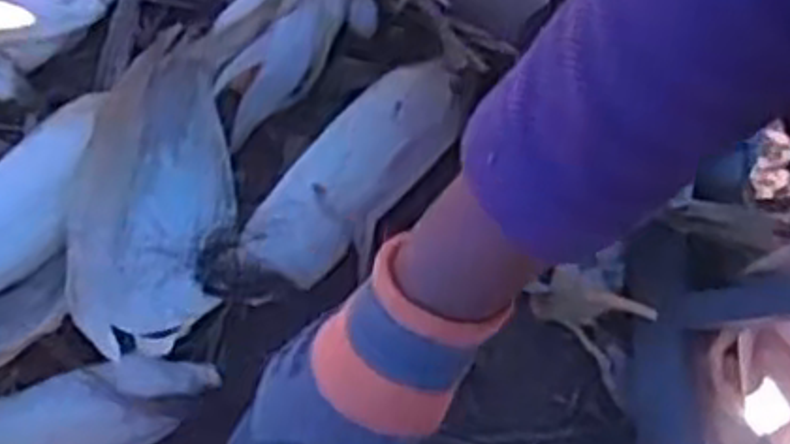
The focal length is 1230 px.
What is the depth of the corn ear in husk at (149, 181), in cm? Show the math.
Edge pixels: (195, 42), (114, 359)
Real span ~ 19.5 cm
Span in the image = sqrt((195 - 114)**2 + (359 - 42)**2) = 327 px
Distance = focal length * real span / span in the image = 1230 * 19.5 / 327 = 73.3 cm
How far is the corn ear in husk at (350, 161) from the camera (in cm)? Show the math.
Edge pixels: (446, 67), (262, 282)
Real span ~ 17.0 cm
Span in the image = sqrt((446 - 262)**2 + (282 - 67)**2) = 283 px
Distance = focal length * real span / span in the image = 1230 * 17.0 / 283 = 73.9 cm
